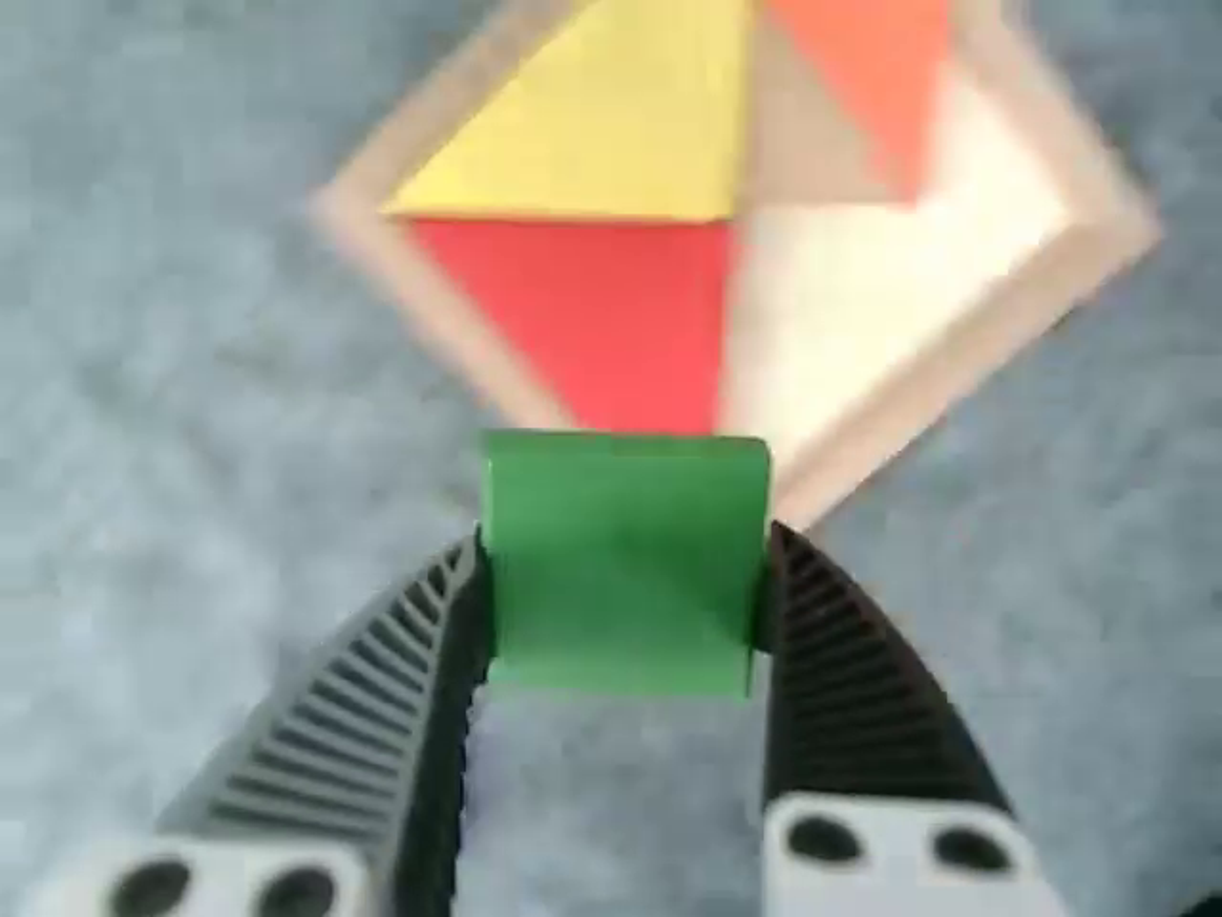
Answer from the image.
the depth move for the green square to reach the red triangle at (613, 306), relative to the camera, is farther
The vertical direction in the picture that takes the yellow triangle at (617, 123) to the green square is down.
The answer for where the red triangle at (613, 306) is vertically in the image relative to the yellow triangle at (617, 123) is down.
